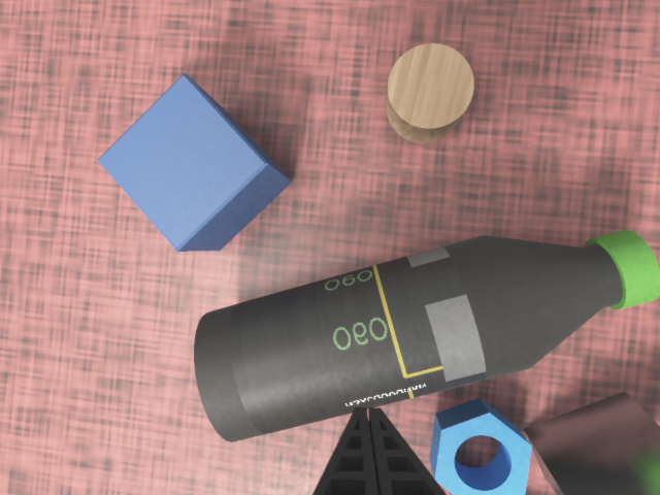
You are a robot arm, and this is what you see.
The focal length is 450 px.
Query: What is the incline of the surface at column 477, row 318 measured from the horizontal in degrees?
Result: Around 2 deg
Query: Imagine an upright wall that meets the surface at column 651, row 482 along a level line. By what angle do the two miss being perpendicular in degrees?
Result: Around 66 deg
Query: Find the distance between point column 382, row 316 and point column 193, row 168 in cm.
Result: Around 9.3 cm
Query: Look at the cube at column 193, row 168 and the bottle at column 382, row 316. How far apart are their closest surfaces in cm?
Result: Around 2.7 cm
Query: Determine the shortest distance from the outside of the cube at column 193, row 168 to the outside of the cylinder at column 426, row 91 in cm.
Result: Around 5.6 cm
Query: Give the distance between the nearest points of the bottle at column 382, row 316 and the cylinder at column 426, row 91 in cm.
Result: Around 4.9 cm
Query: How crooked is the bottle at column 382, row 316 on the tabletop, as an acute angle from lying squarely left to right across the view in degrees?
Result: Around 16 deg
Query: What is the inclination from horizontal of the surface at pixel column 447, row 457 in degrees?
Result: Around 0 deg
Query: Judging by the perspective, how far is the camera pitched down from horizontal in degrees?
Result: Around 84 deg
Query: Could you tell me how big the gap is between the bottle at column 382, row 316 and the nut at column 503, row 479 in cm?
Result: Around 1.9 cm
